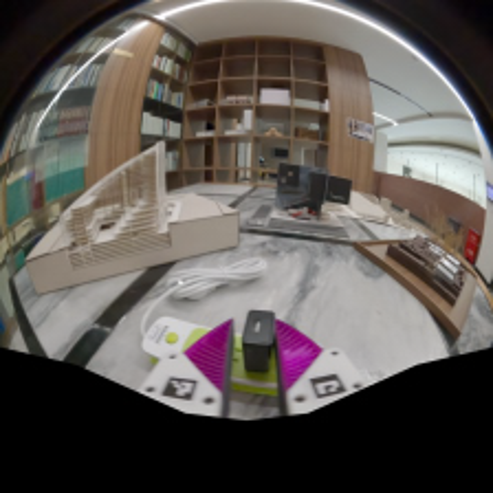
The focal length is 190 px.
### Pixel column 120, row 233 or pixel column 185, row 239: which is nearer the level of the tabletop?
pixel column 185, row 239

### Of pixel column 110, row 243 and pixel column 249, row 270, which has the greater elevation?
pixel column 110, row 243

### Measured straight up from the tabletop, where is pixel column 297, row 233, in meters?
0.000

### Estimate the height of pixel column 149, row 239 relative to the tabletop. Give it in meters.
0.063

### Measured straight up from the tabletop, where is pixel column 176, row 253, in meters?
0.021

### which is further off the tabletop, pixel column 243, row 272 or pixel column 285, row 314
pixel column 243, row 272

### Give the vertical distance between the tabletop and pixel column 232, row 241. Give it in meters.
0.020

